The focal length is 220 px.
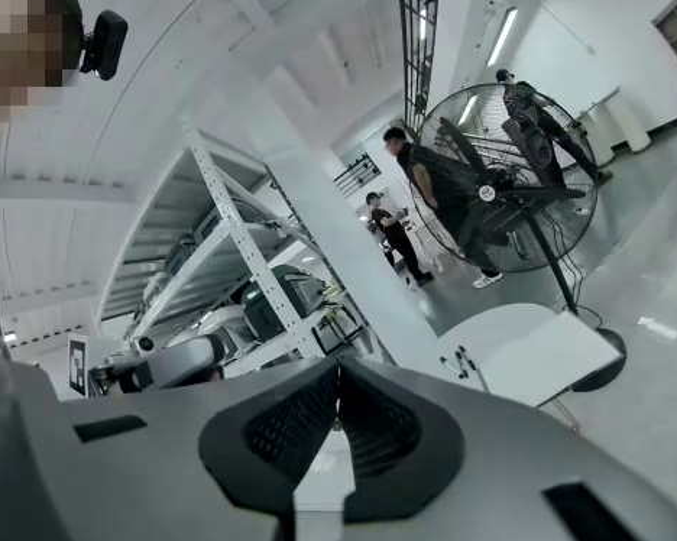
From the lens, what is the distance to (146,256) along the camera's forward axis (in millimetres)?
1129

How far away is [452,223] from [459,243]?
4.23 inches

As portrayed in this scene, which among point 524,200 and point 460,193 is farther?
point 460,193

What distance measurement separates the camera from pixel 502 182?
0.652 metres

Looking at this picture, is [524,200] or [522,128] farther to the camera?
[524,200]

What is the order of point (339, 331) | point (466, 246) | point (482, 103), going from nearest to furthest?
point (482, 103)
point (466, 246)
point (339, 331)

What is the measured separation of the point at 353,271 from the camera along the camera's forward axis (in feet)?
3.384

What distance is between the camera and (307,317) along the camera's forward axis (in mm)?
814

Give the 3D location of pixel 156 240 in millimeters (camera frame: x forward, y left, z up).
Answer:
(1066, 1071, 149)

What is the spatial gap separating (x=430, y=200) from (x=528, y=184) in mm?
441

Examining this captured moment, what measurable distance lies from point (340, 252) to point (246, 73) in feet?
4.578

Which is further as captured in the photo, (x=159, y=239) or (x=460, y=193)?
(x=159, y=239)

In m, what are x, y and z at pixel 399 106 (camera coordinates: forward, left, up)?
(5.244, -1.819, 4.832)

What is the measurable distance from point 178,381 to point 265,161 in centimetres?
117.7

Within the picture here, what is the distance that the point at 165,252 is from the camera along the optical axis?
1.221 meters

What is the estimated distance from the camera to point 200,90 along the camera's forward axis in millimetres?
1181

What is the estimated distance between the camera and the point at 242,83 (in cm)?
107.6

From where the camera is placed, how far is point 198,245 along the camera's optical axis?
85.6 cm

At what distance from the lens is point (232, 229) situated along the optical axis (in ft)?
2.134

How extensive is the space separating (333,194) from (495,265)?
2.771 feet

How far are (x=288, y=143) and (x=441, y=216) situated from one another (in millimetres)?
879

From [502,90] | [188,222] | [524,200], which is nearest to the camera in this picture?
[502,90]

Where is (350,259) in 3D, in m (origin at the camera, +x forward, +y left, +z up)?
(1.029, -0.058, 0.051)
